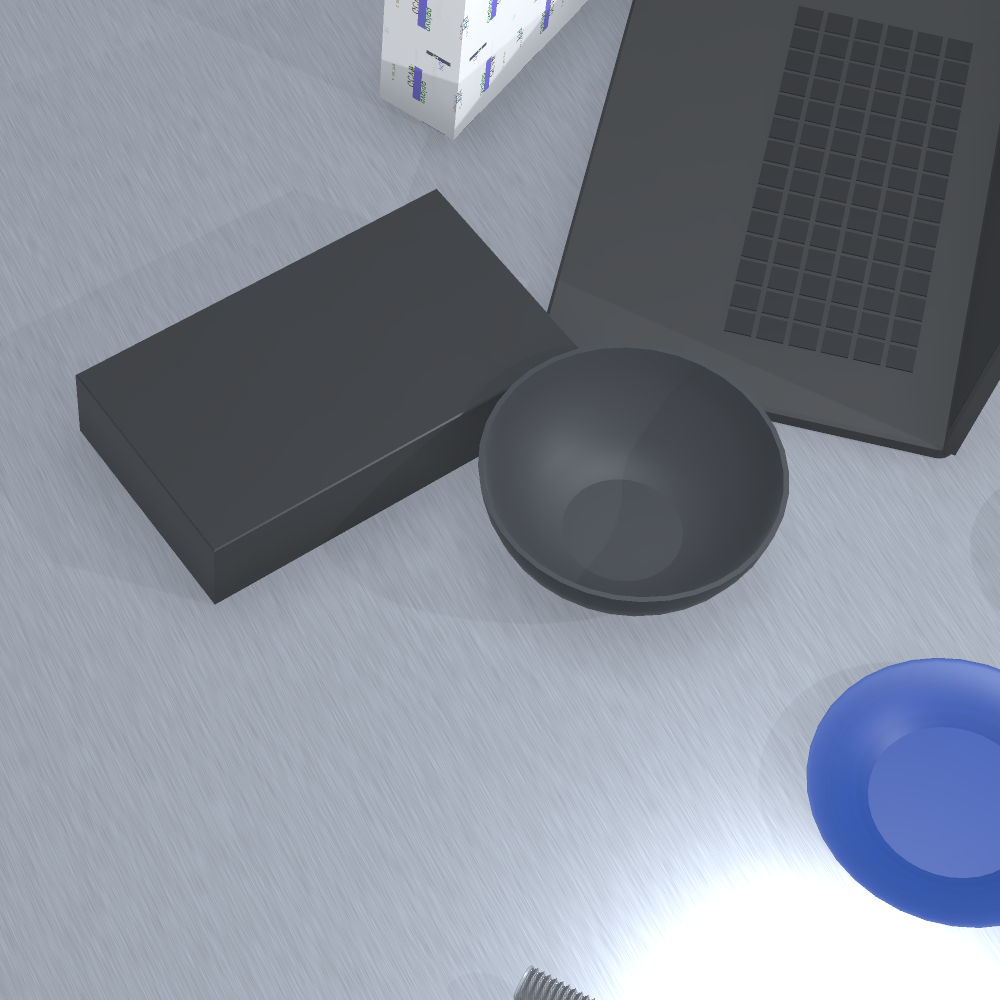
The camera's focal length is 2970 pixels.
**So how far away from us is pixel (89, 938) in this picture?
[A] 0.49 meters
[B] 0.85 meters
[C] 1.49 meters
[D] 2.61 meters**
[C]

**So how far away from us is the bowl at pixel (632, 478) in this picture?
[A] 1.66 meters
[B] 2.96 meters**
[A]

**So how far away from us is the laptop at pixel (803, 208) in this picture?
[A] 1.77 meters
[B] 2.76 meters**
[A]

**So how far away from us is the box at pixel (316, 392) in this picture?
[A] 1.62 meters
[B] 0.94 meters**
[A]

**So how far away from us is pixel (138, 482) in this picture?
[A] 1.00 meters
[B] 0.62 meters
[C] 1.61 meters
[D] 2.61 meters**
[C]

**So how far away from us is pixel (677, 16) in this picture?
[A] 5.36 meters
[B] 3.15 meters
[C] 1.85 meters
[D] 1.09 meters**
[C]

